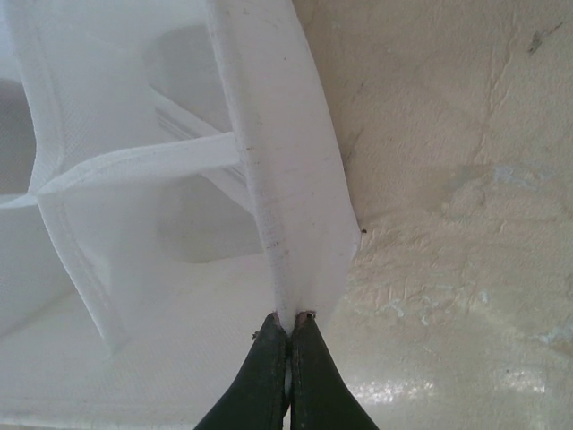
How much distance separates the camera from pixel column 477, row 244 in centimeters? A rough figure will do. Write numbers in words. seventeen centimetres
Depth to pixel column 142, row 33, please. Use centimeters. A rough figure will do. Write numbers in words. eighteen centimetres
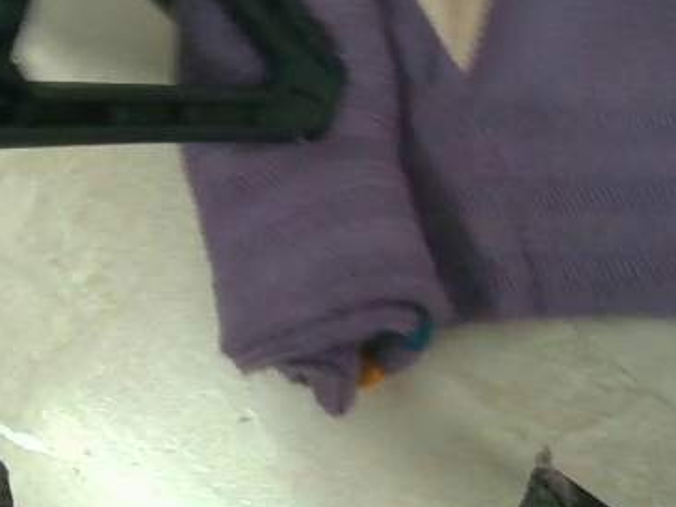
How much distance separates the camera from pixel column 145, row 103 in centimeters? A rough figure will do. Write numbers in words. twelve centimetres
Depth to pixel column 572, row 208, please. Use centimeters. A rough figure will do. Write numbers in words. fifteen centimetres
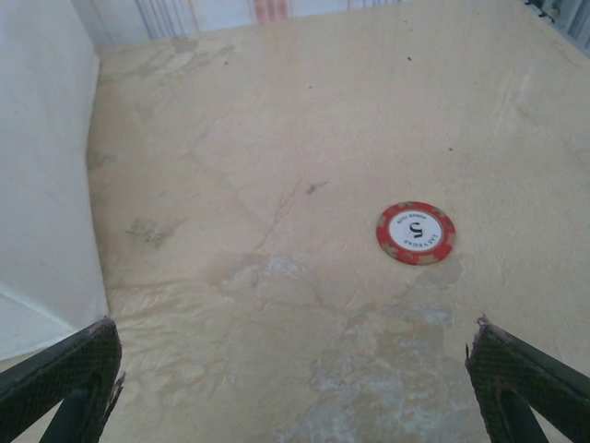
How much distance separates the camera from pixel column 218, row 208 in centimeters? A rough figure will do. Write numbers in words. twenty-two centimetres
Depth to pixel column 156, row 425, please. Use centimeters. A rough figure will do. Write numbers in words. fifteen centimetres
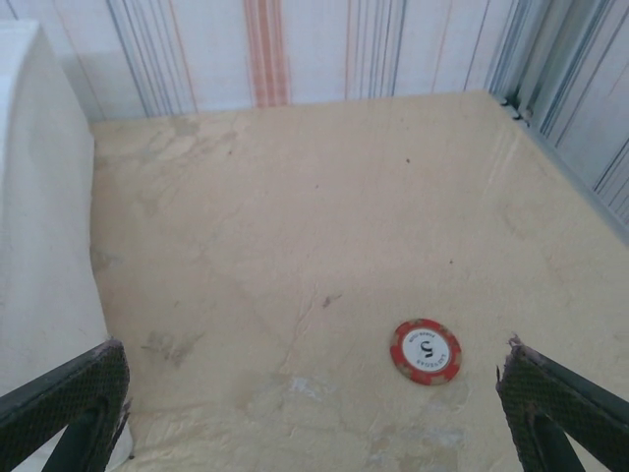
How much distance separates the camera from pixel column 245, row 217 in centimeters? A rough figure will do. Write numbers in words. thirty centimetres
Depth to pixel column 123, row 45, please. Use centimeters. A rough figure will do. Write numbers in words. thirty-eight centimetres
